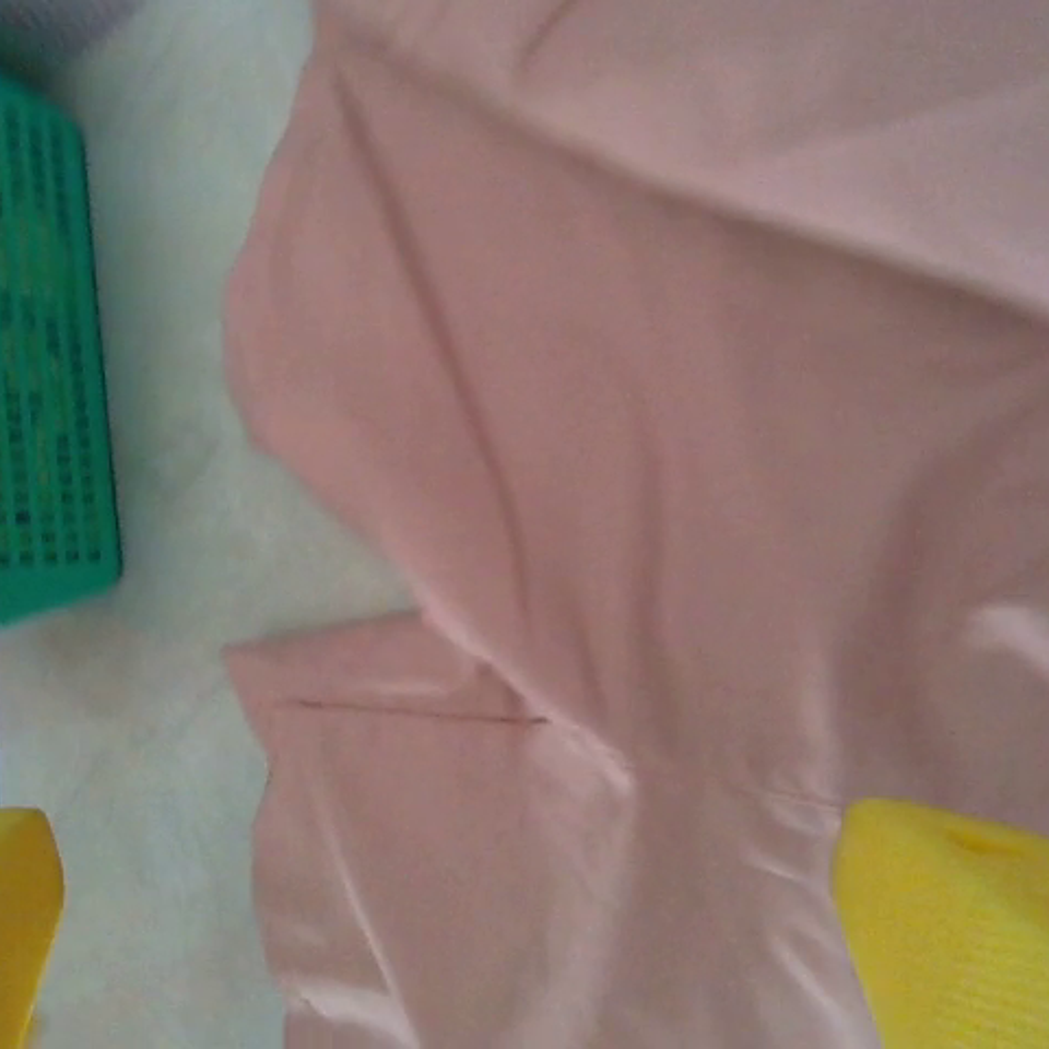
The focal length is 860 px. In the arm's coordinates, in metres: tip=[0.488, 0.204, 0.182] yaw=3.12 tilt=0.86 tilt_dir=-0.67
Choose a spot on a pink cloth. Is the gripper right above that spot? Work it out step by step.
Pink cloth: at (757, 514)
Spot straight below the gripper: (887, 673)
Error right in the image ≈ -0.031 m
Error up in the image ≈ 0.040 m
Image right, in the arm's axes = (cos(yaw), sin(yaw)) = (cos(3.12), sin(3.12)) = (-1.000, 0.022)
Image up, in the arm's axes = (-sin(yaw), cos(yaw)) = (-0.022, -1.000)
Move = error right · image right + error up · image up = -0.031 · (-1.000, 0.022) + 0.040 · (-0.022, -1.000) = (0.030, -0.041) m
Goal = tip + move = (0.488, 0.204) + (0.030, -0.041) = (0.518, 0.163) m
Length of the move = √(0.030² + (-0.041)²) = 0.051 m
Lined up (within 0.02 m)? 0.051 ≥ 0.02, so no
